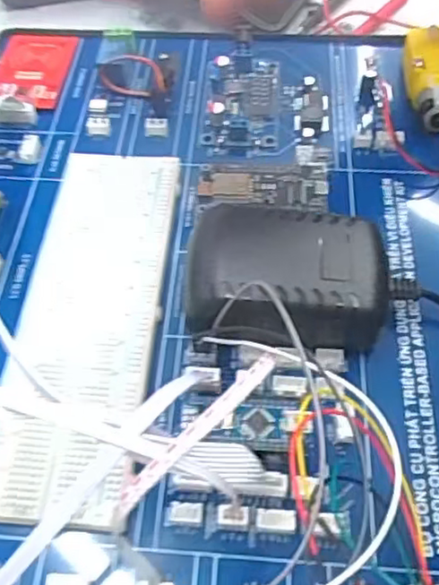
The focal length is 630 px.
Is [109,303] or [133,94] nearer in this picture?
[109,303]

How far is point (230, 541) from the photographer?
0.737ft

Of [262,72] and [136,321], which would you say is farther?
[262,72]

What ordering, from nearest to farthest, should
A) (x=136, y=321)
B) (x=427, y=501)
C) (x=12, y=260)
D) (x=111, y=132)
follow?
1. (x=427, y=501)
2. (x=136, y=321)
3. (x=12, y=260)
4. (x=111, y=132)

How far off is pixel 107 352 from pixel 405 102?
0.646 feet

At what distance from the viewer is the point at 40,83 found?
337 mm

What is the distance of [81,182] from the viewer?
0.983ft

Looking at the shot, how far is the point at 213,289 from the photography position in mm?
235

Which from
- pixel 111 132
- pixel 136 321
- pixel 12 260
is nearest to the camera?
pixel 136 321

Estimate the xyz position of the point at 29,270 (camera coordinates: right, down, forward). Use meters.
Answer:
(-0.085, -0.010, 0.281)

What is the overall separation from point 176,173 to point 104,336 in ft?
0.295

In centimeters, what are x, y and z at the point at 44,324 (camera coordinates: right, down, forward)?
(-7.2, 1.3, 26.1)

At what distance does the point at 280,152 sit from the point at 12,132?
14.1 cm

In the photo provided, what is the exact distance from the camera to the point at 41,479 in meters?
0.227

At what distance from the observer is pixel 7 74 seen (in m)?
0.344

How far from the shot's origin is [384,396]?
250 mm

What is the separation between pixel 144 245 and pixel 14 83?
0.451 ft

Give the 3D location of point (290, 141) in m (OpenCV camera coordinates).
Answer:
(0.037, -0.078, 0.319)

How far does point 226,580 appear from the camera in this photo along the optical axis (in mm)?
219

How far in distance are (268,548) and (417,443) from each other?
66 mm

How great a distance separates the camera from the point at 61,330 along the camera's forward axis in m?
0.258
